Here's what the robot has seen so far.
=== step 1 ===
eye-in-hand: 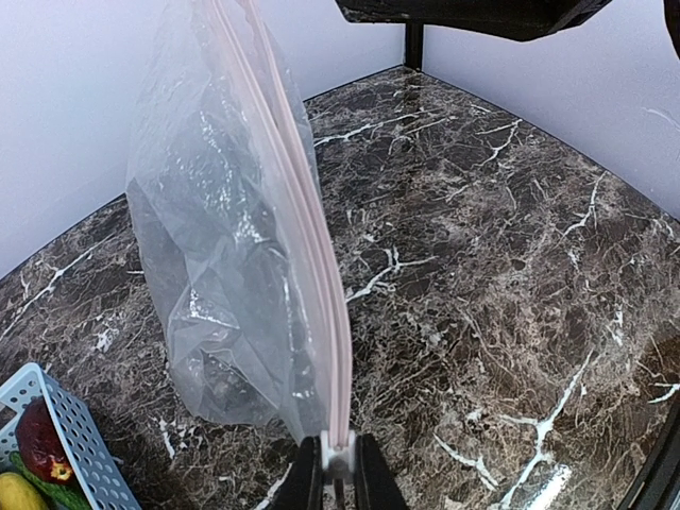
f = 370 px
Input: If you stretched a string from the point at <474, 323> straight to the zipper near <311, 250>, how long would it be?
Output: Around 28 centimeters.
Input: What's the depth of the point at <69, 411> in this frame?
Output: Around 25 centimeters.
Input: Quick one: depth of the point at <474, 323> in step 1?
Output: Around 33 centimeters.
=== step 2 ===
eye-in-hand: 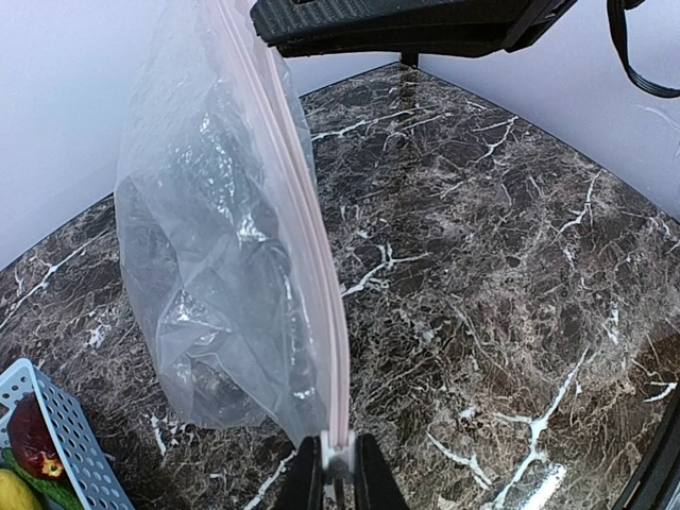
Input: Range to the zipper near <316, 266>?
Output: Around 10 centimeters.
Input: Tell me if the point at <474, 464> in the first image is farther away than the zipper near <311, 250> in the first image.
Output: Yes.
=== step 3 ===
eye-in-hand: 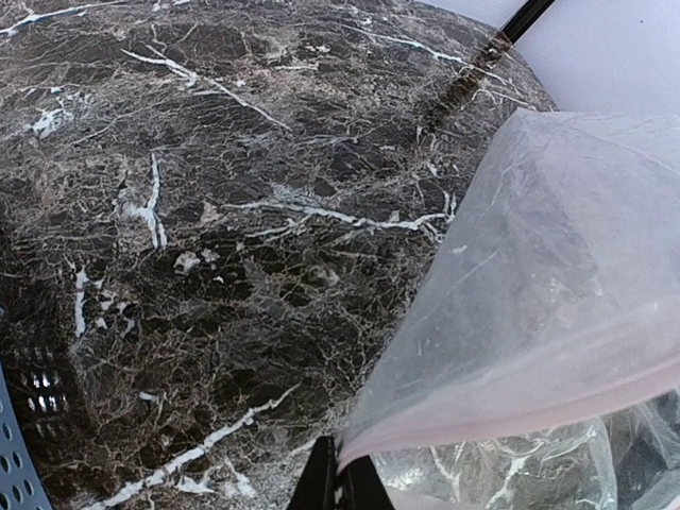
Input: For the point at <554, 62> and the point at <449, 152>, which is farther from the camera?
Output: The point at <554, 62>.
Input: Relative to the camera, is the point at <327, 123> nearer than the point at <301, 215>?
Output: No.
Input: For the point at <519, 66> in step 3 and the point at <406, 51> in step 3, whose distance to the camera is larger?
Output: The point at <519, 66> in step 3.
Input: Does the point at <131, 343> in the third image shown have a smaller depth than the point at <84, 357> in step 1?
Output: Yes.
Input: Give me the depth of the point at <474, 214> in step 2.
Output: Around 41 centimeters.
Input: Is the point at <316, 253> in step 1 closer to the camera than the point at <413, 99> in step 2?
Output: Yes.
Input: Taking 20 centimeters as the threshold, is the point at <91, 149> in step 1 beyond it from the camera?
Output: Yes.
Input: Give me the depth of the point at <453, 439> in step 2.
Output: Around 26 centimeters.
